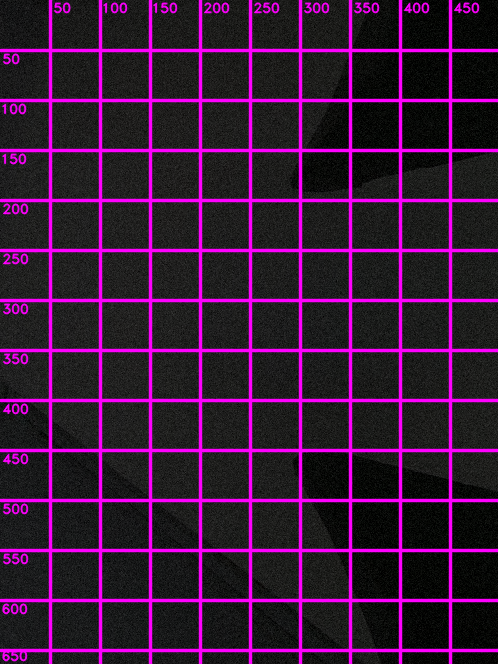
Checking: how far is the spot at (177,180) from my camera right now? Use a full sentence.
The range from the camera to the spot at (177,180) is 12.5 inches.
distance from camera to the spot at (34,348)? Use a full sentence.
The spot at (34,348) has a depth from the camera of 16.8 inches.
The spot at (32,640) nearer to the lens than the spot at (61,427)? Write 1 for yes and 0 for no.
1
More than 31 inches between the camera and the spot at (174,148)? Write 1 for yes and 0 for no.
0
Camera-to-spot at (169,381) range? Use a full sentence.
As far as I can tell, the spot at (169,381) is 12.8 inches from the camera.
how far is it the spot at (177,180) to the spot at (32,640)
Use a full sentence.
The spot at (177,180) and the spot at (32,640) are 12.4 inches apart.
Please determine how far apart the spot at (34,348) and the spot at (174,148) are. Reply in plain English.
Straight-line distance, the spot at (34,348) to the spot at (174,148): 9.3 inches.
